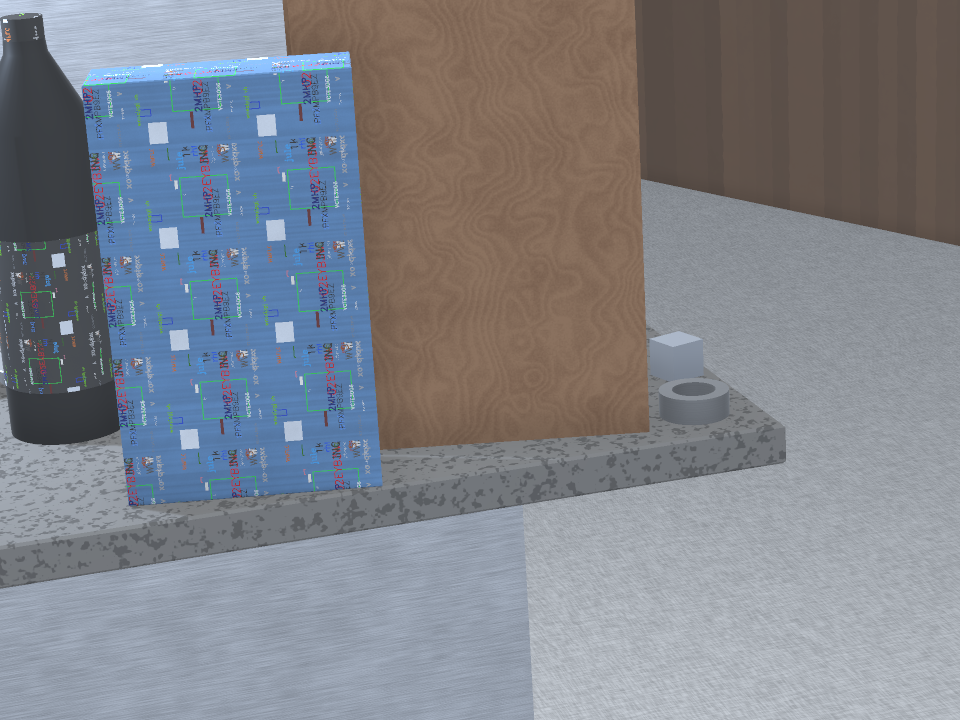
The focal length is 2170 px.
Give me the direct distance from the box near (235, 276) to pixel (855, 566).
A) 11 feet
B) 8 feet
Answer: B)
Give me the direct distance from the bottle near (49, 252) to pixel (281, 29).
A) 4 feet
B) 2 feet
Answer: B)
Give me the direct distance from pixel (246, 479) to pixel (437, 18).
A) 2 feet
B) 1 foot
Answer: B)
Give me the direct distance from pixel (452, 163) to the cube near (676, 356). (Unit: feet)
Answer: 1 foot
Give me the direct distance from pixel (544, 311) to pixel (216, 662). (Unit: feet)
Answer: 3 feet
For this photo, is the bottle near (49, 252) or pixel (216, 662) closer to the camera?
A) pixel (216, 662)
B) the bottle near (49, 252)
Answer: B)
Tell which is farther away: the box near (235, 276) or the cube near (676, 356).
A) the cube
B) the box
Answer: A)
